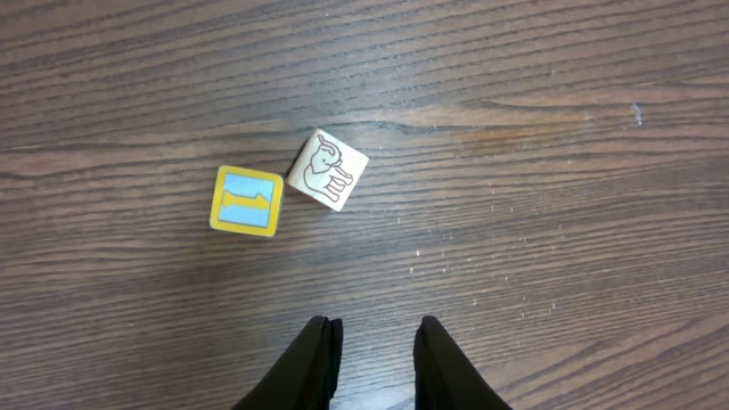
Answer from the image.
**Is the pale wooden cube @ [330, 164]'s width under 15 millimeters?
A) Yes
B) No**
B) No

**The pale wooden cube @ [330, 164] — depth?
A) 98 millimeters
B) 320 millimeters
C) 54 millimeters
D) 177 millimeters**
D) 177 millimeters

